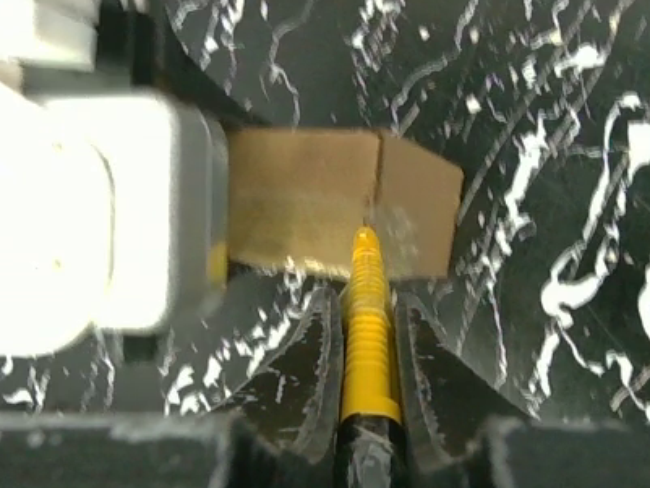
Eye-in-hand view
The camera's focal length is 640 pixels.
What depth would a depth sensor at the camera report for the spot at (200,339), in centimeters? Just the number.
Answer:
35.5
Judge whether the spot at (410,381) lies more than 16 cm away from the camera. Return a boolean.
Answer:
false
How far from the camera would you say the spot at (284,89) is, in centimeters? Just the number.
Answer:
35.4
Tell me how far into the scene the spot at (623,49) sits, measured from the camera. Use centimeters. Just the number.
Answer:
27.4
